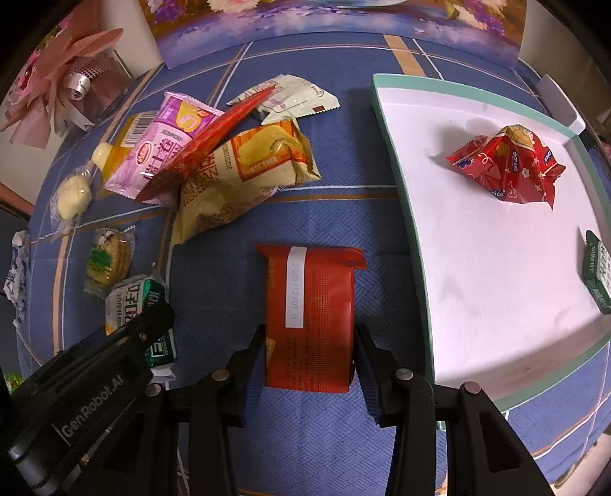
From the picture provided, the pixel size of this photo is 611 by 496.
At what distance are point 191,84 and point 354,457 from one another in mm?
407

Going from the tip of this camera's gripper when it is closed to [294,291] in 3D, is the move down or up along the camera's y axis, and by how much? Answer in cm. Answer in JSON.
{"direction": "up", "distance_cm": 2.6}

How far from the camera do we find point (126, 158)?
0.387 ft

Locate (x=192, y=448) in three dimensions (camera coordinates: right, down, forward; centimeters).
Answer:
(-3.1, 4.8, 4.2)

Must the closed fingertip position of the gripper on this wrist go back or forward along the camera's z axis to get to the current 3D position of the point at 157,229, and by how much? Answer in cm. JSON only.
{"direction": "forward", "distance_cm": 2.6}

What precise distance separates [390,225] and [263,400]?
12.8 cm

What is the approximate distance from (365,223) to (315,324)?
0.226ft

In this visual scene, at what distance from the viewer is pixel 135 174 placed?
0.123 metres

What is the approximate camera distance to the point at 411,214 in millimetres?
103

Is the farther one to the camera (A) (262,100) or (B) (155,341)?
(A) (262,100)

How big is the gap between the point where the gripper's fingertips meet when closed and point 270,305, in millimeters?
36

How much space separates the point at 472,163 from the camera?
112mm

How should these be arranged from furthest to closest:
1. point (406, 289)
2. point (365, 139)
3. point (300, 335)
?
point (365, 139), point (406, 289), point (300, 335)

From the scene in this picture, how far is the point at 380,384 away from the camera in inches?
2.79

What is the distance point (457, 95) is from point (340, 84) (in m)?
0.107

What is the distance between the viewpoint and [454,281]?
11.8 centimetres

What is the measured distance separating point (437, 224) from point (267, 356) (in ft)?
0.396

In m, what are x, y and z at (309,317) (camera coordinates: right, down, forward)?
(0.000, 0.022, 0.102)

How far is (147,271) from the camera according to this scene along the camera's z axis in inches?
5.83

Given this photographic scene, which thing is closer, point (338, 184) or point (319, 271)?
point (319, 271)

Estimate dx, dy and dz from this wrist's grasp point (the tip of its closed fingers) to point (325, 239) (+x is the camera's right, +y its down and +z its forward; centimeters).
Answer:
(0.9, -5.3, 0.6)

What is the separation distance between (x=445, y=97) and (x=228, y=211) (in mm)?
197

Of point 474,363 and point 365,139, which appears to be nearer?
point 474,363

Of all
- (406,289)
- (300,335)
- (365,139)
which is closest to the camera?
(300,335)

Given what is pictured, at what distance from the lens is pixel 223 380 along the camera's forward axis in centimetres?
7.3

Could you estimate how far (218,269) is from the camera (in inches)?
5.51

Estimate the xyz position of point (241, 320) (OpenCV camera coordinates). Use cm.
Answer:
(-4.0, 3.1, 13.1)
